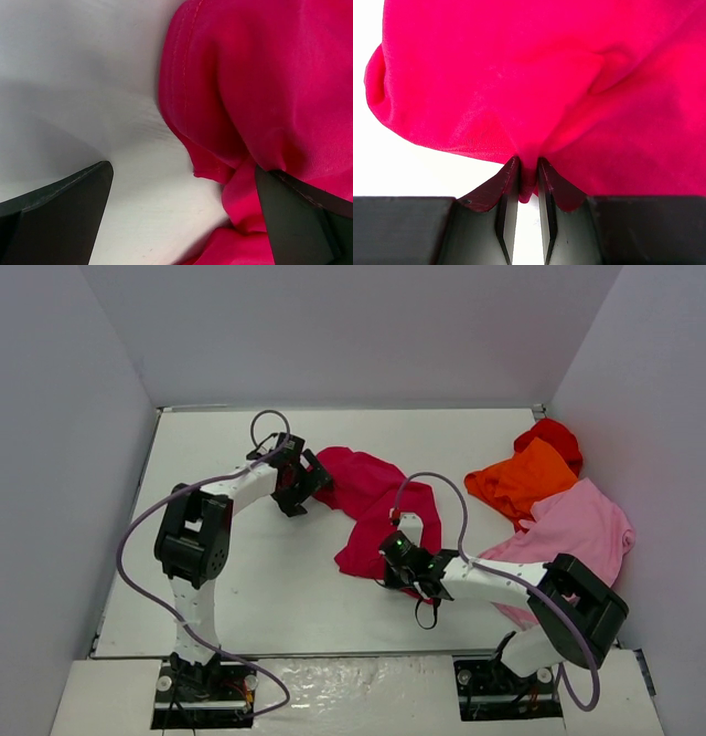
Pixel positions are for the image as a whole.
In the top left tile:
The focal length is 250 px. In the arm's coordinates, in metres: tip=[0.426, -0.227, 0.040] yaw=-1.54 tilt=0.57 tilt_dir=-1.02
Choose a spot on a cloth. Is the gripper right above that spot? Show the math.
Cloth: at (291, 87)
Going straight down, the gripper lands at: (170, 149)
Error right in the image ≈ 0.046 m
Error up in the image ≈ 0.050 m
Image right, in the arm's axes = (cos(yaw), sin(yaw)) = (cos(-1.54), sin(-1.54)) = (0.031, -1.000)
Image up, in the arm's axes = (-sin(yaw), cos(yaw)) = (1.000, 0.031)
Move = error right · image right + error up · image up = 0.046 · (0.031, -1.000) + 0.050 · (1.000, 0.031) = (0.051, -0.044) m
New position = tip + move = (0.426, -0.227) + (0.051, -0.044) = (0.477, -0.271) m
Distance to move = √(0.051² + (-0.044)²) = 0.067 m
Lined up (within 0.02 m)? 0.067 ≥ 0.02, so no
